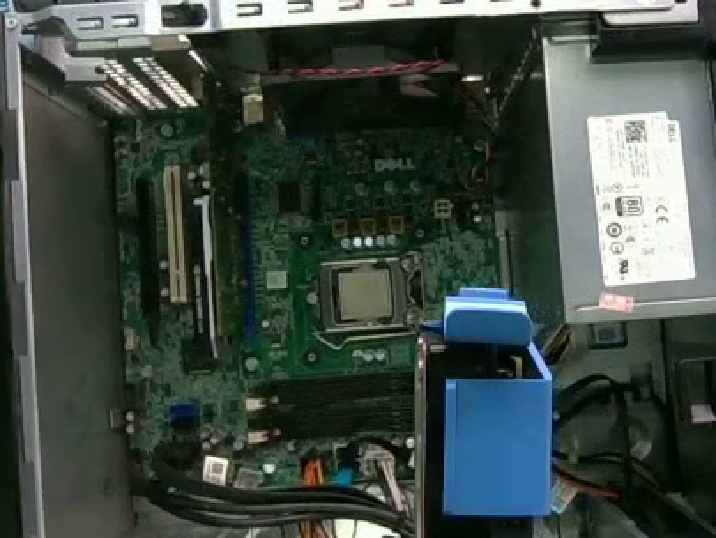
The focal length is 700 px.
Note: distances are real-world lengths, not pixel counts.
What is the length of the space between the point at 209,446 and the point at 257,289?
0.10 meters

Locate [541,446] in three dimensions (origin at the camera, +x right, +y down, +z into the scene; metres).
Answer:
(0.034, 0.033, 0.126)

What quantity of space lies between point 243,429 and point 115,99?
0.21m

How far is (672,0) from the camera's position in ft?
0.98

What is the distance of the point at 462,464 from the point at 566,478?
299mm

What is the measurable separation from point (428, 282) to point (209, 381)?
153mm

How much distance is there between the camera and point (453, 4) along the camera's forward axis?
304 millimetres

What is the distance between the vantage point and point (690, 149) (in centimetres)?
30.8

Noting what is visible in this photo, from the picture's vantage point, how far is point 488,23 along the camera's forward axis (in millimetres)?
313

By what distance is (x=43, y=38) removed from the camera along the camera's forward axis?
367 mm

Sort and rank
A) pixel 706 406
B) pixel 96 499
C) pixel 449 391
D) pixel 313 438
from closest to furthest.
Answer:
1. pixel 449 391
2. pixel 706 406
3. pixel 96 499
4. pixel 313 438

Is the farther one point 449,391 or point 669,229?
point 669,229

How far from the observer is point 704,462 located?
1.226 feet

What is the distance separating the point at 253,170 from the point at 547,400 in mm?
363

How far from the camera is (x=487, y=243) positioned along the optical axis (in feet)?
1.48

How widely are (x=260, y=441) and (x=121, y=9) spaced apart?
25.1 cm

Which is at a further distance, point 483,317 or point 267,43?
point 267,43

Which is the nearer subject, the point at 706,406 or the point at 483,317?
the point at 483,317

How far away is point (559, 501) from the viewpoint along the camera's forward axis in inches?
15.68

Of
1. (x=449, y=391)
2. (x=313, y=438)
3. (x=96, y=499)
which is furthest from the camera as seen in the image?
(x=313, y=438)

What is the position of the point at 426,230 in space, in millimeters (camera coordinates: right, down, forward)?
(45, -24, 453)

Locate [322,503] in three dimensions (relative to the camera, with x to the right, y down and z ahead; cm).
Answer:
(-1.9, 12.8, 38.1)

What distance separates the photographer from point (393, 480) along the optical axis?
1.329 ft
